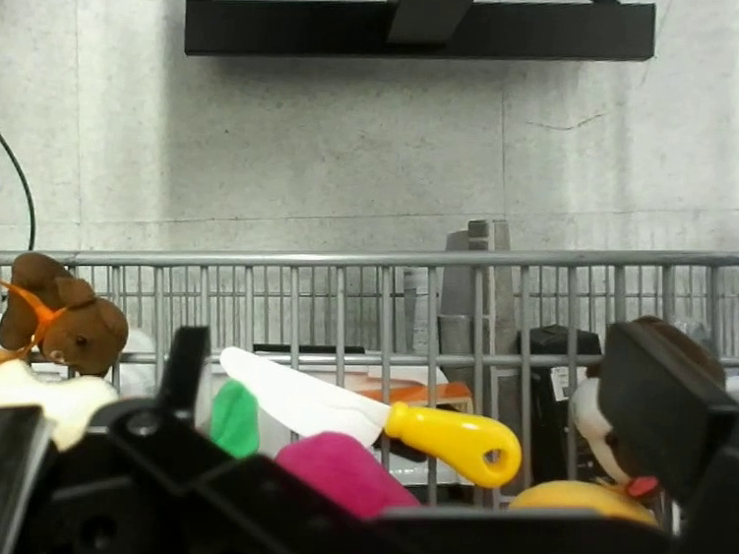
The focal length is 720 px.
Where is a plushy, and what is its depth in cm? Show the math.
Pixel: (79, 329)
Edges: (16, 298), (127, 337)
Size in the image = sqrt((127 - 16)^2 + (337 - 298)^2) = 118 px
Physical size: about 4.8 cm
Depth = focal length * physical size / size in the image = 720 * 4.8 / 118 = 29.3 cm
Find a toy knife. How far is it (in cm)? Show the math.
Pixel: (315, 407)
Edges: (243, 384), (520, 462)
Size in the image = sqrt((520 - 243)^2 + (462 - 384)^2) = 288 px
Physical size: about 11.9 cm
Depth = focal length * physical size / size in the image = 720 * 11.9 / 288 = 29.8 cm
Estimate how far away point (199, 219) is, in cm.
103.9
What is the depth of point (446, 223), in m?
1.034
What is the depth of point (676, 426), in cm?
13.7
